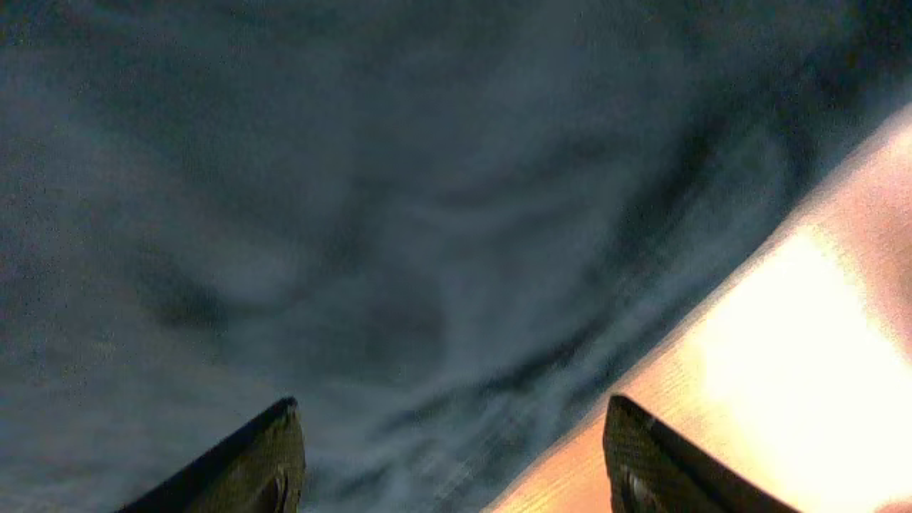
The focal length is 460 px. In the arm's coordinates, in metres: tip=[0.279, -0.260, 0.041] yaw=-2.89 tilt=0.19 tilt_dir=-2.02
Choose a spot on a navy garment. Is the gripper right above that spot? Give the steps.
Navy garment: at (385, 208)
Going straight down, the gripper lands at: (434, 317)
Offset right in the picture ≈ -0.014 m
Offset up in the picture ≈ 0.035 m
Picture right, in the arm's axes = (cos(yaw), sin(yaw)) = (cos(-2.89), sin(-2.89)) = (-0.969, -0.249)
Picture up, in the arm's axes = (-sin(yaw), cos(yaw)) = (0.249, -0.969)
Move = offset right * picture right + offset up * picture up = -0.014 * (-0.969, -0.249) + 0.035 * (0.249, -0.969) = (0.022, -0.030) m
Target = tip + move = (0.279, -0.260) + (0.022, -0.030) = (0.301, -0.290) m
Length of the move = sqrt(0.022^2 + (-0.030)^2) = 0.037 m
Lined up (within 0.02 m)? 0.037 >= 0.02, so no
